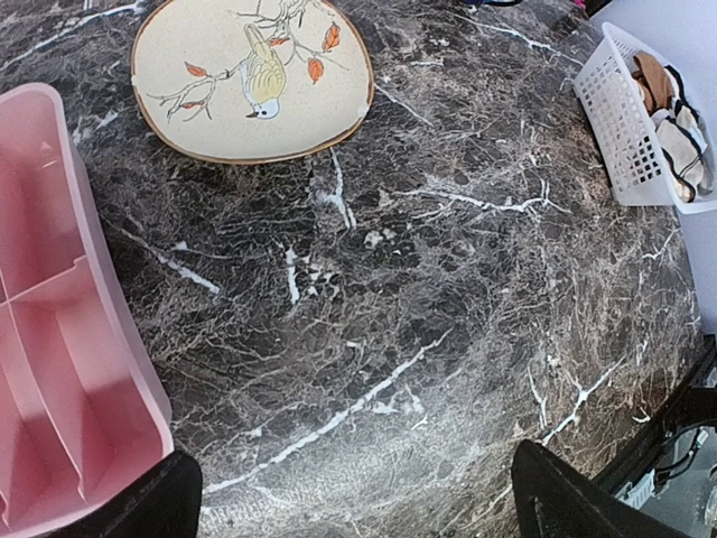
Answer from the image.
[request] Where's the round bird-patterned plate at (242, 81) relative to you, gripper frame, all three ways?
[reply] 89 millimetres left, 114 millimetres up, 248 millimetres forward
